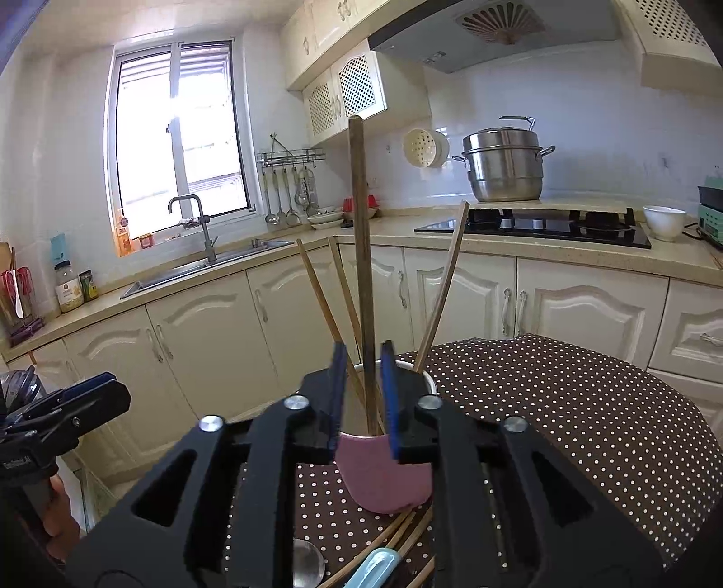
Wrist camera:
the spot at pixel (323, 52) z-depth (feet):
3.5
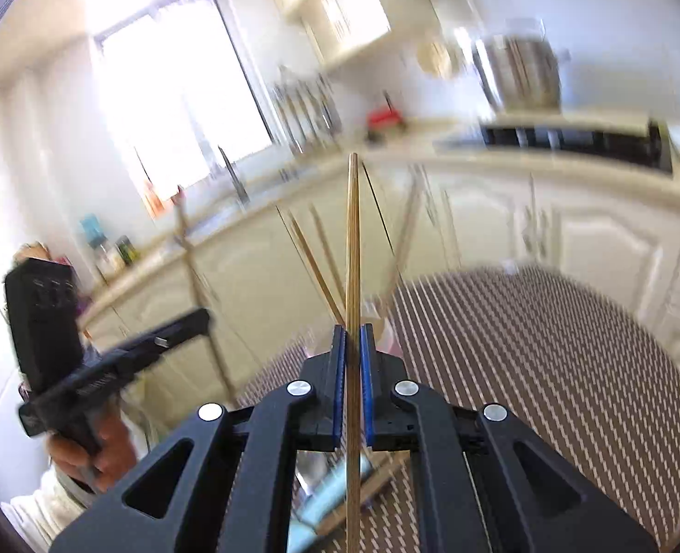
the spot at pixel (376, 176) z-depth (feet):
3.5
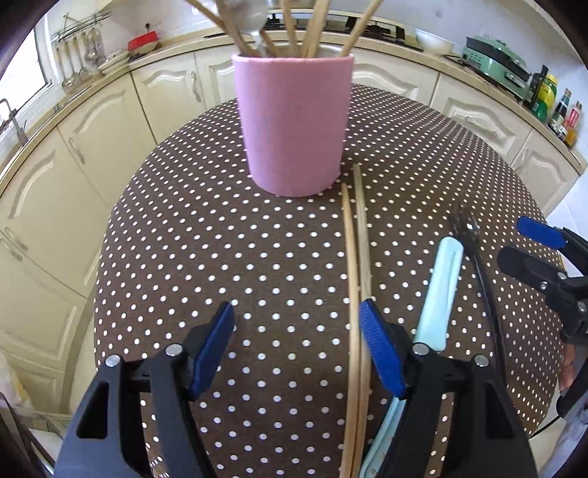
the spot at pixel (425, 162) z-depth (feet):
0.7
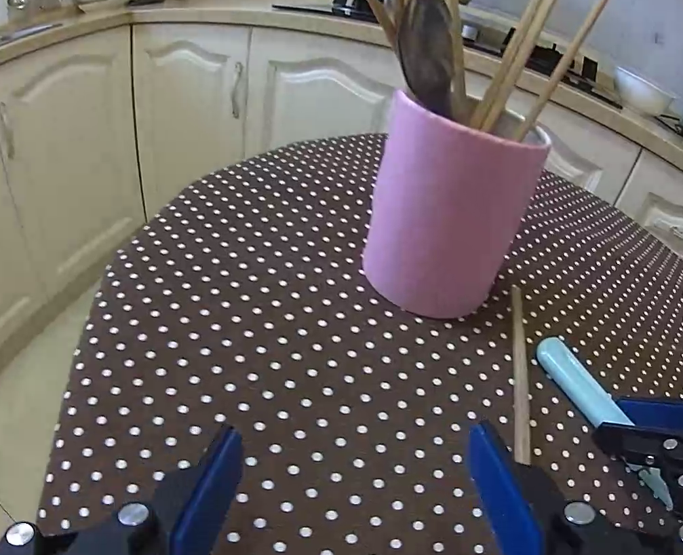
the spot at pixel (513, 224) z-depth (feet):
0.7
